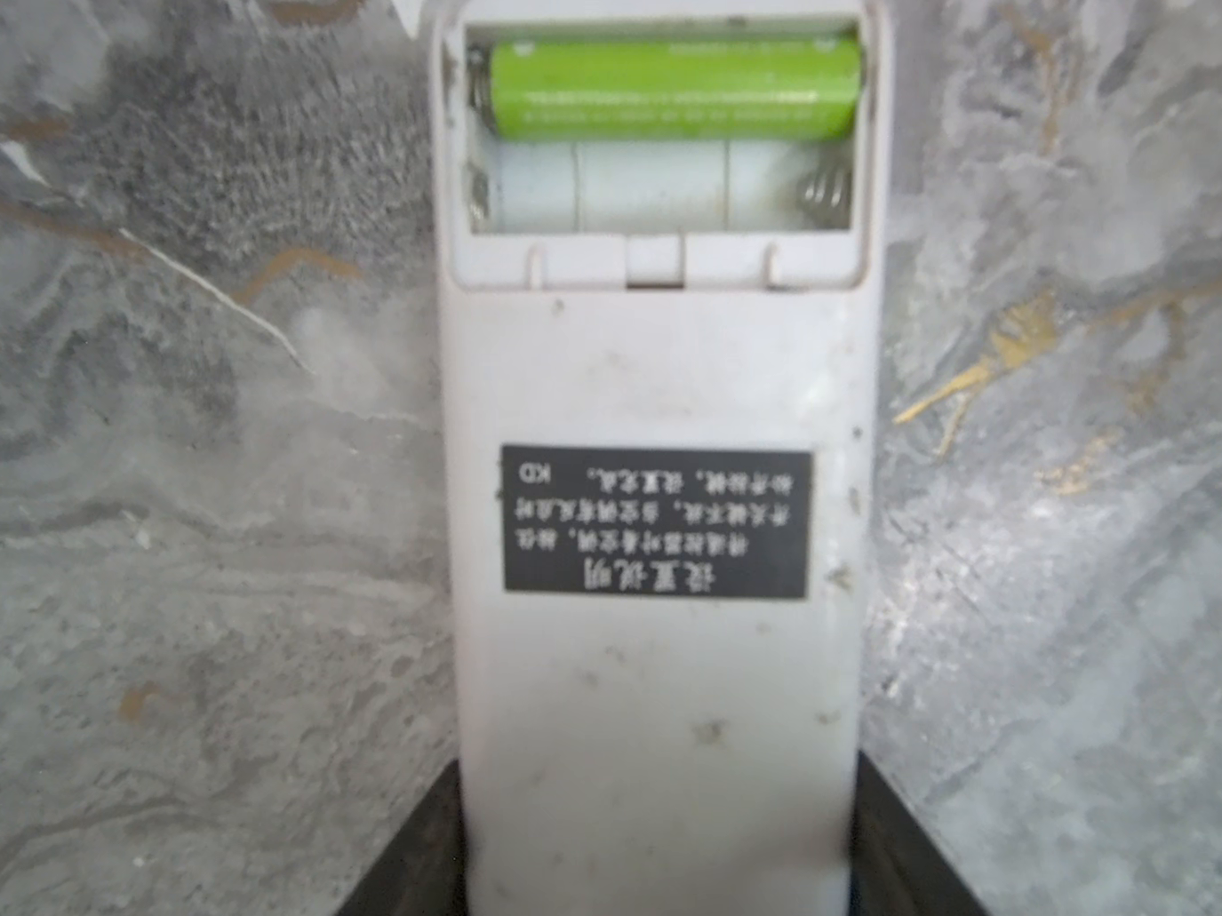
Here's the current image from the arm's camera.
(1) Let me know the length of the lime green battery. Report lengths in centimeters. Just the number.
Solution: 4
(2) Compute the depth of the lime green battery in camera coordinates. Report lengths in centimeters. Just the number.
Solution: 7
